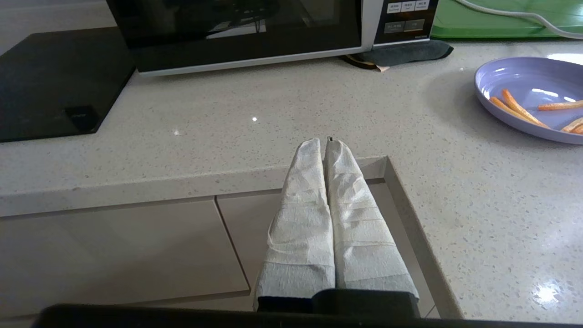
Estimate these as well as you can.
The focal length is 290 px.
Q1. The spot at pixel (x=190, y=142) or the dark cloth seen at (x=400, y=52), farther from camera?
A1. The dark cloth seen at (x=400, y=52)

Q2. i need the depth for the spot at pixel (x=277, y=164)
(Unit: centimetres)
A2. 34.6 centimetres

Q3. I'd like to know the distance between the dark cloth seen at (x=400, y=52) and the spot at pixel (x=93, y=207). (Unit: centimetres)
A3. 50.1 centimetres

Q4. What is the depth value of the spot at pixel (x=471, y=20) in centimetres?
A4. 55.4 centimetres

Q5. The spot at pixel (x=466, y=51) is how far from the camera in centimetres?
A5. 52.0 centimetres

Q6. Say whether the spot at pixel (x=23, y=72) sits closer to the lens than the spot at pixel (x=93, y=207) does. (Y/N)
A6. N

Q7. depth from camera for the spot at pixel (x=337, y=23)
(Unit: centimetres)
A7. 44.5 centimetres

